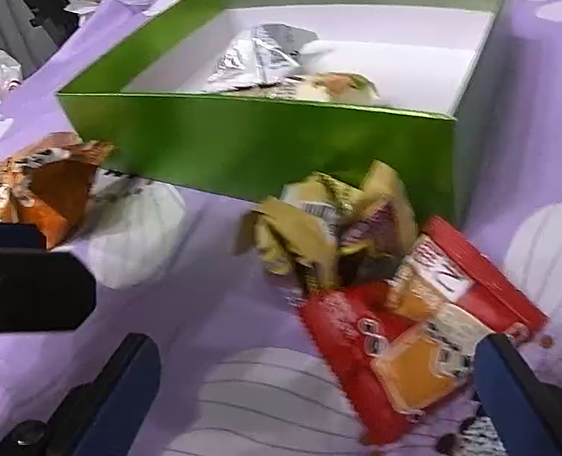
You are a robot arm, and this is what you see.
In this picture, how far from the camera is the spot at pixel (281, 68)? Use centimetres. 30.5 centimetres
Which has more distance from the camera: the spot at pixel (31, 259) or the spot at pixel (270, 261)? the spot at pixel (270, 261)
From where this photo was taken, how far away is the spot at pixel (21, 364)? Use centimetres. 20.8 centimetres
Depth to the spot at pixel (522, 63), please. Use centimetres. 28.9 centimetres
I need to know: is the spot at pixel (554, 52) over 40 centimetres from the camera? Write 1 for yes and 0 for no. 0
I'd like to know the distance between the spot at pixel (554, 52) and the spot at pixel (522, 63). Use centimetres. 3.8 centimetres
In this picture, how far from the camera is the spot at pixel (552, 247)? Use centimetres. 18.0 centimetres
